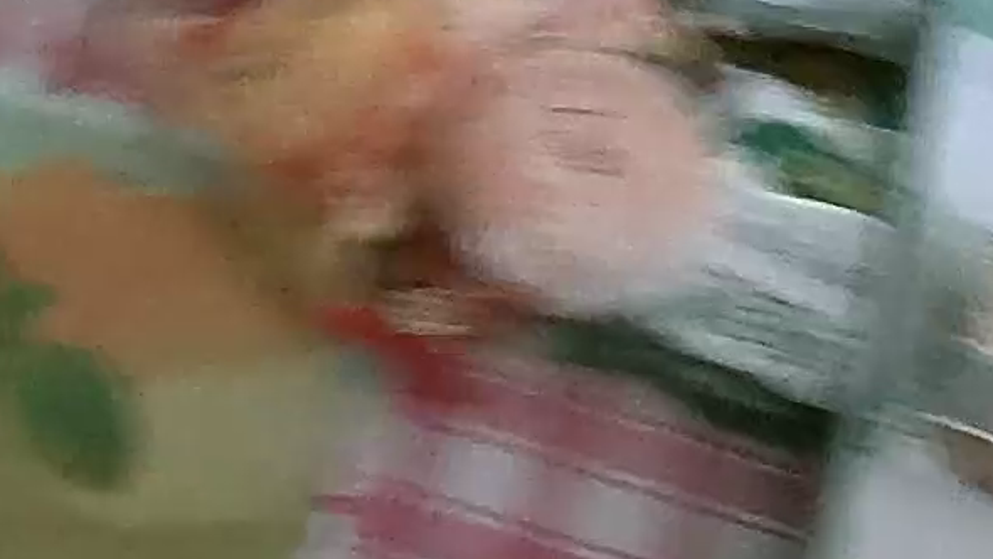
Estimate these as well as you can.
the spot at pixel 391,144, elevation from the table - 3 centimeters
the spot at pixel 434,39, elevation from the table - 3 centimeters
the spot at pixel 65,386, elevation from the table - 0 centimeters
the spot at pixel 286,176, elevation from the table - 2 centimeters
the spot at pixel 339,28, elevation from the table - 3 centimeters
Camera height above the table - 19 centimeters
